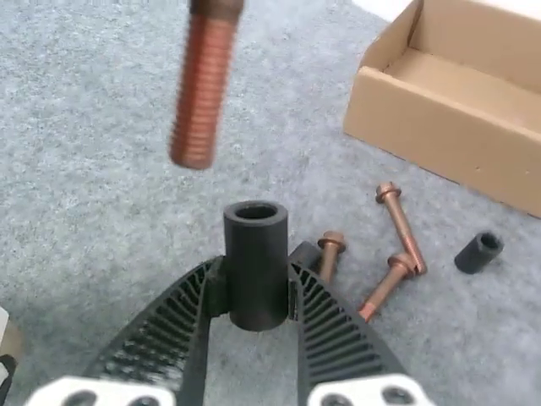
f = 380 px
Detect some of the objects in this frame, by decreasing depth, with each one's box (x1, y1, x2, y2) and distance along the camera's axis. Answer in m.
1. cardboard box: [344, 0, 541, 217]; 0.408 m
2. copper bolt: [376, 182, 427, 274]; 0.301 m
3. copper bolt: [318, 231, 347, 283]; 0.269 m
4. copper bolt: [358, 253, 418, 322]; 0.264 m

